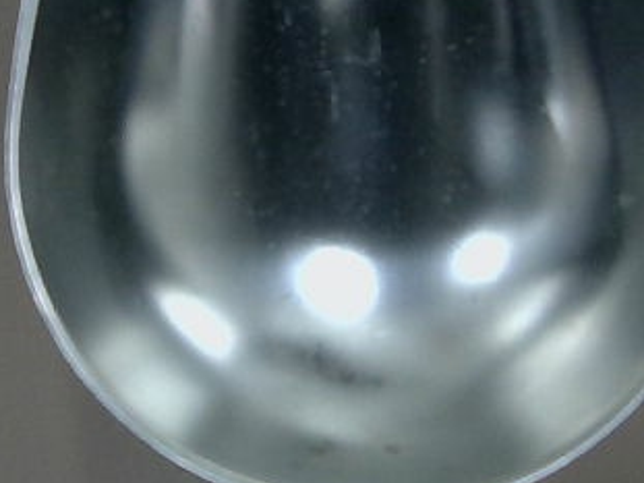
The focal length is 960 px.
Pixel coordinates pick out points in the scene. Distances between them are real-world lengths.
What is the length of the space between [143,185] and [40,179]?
0.057 ft

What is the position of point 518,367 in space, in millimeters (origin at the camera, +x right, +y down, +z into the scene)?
(32, 20, 158)

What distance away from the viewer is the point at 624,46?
6.53 inches

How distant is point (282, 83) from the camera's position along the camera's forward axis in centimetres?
16.4

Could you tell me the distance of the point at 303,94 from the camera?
0.539 feet

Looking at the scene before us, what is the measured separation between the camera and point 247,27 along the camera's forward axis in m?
0.16

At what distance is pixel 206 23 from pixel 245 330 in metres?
0.05

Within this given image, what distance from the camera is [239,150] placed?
0.16 metres

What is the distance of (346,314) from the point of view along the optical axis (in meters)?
0.16

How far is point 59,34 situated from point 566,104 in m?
0.09

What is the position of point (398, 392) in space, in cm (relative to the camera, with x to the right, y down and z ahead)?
(1.2, 2.4, 15.5)

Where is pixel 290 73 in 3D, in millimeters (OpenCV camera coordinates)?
(-5, -29, 164)

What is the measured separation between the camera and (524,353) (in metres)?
0.16

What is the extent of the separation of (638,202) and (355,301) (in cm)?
5.1

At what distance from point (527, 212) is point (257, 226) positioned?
0.151 ft

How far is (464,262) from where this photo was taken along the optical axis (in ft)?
0.54

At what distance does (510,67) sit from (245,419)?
0.07m

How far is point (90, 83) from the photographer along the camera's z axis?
0.16 metres
